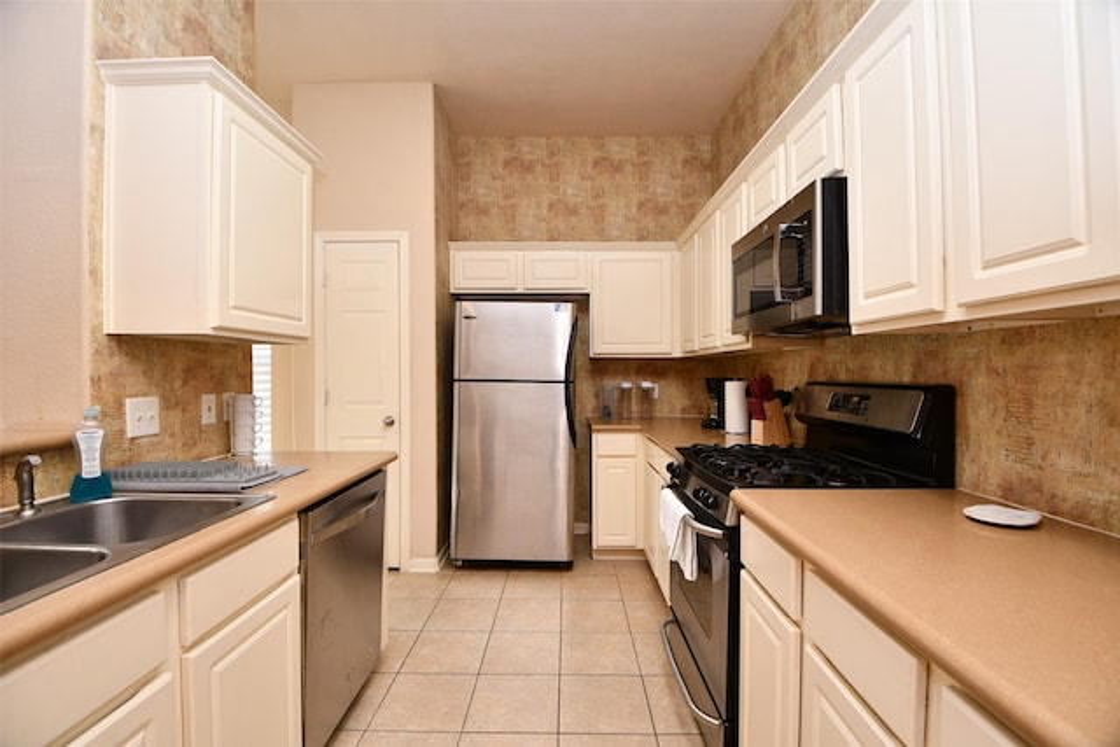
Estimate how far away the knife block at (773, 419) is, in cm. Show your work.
Edges: (777, 398), (777, 446)
Actual size: about 22.5 cm
Size in the image = 446 - 398 = 48 px
Focal length: about 510 px
Distance = focal length * actual size / size in the image = 510 * 22.5 / 48 = 239.1 cm
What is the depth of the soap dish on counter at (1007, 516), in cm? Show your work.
Edges: (962, 510), (1041, 521)
Actual size: about 17.5 cm
Size in the image = sqrt((1041 - 962)^2 + (521 - 510)^2) = 80 px
Distance = focal length * actual size / size in the image = 510 * 17.5 / 80 = 111.6 cm
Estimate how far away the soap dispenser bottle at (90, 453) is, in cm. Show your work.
Edges: (86, 408), (99, 500)
Actual size: about 23.1 cm
Size in the image = sqrt((99 - 86)^2 + (500 - 408)^2) = 93 px
Distance = focal length * actual size / size in the image = 510 * 23.1 / 93 = 126.7 cm
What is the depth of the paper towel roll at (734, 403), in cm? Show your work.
Edges: (735, 379), (736, 434)
Actual size: about 31.3 cm
Size in the image = sqrt((736 - 735)^2 + (434 - 379)^2) = 55 px
Distance = focal length * actual size / size in the image = 510 * 31.3 / 55 = 290.2 cm
